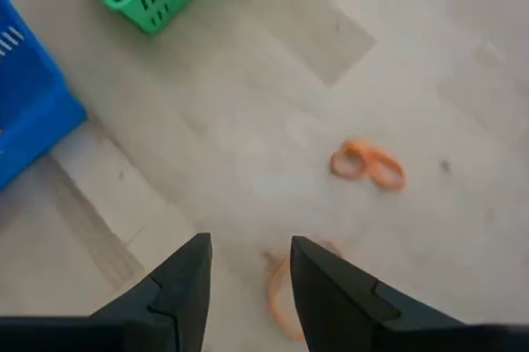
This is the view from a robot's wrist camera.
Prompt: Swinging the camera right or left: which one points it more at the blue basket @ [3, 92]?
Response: left

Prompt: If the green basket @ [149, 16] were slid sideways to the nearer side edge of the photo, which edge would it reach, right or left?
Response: left

